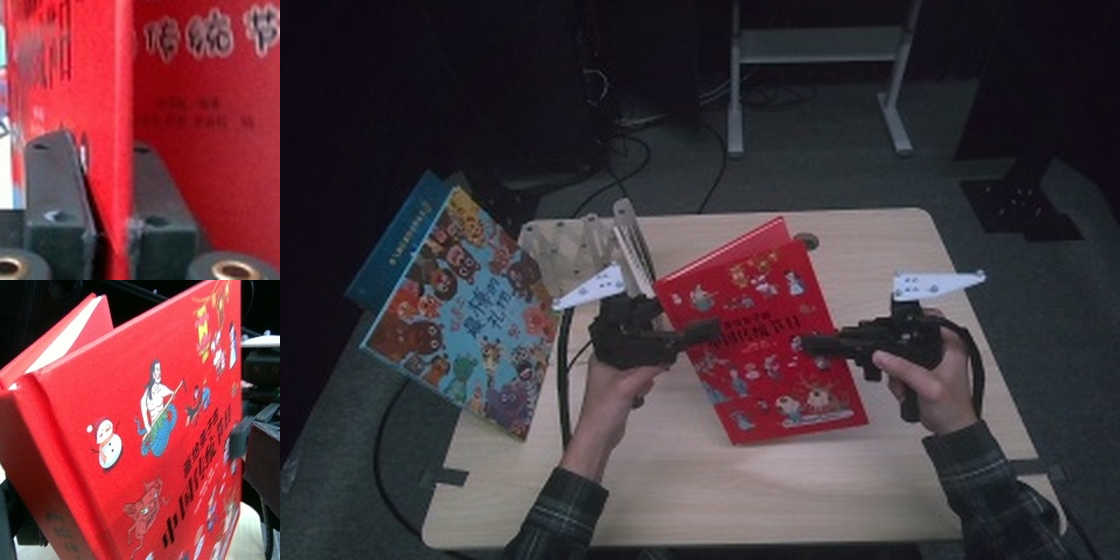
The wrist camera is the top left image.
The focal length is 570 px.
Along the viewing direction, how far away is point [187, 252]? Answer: About 7.6cm.
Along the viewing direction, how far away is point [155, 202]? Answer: About 8.4cm.
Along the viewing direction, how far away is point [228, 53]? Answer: About 20.4cm.
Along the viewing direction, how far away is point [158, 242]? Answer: About 7.5cm.
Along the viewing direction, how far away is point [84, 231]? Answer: About 7.8cm.
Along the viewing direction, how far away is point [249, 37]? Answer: About 20.2cm.
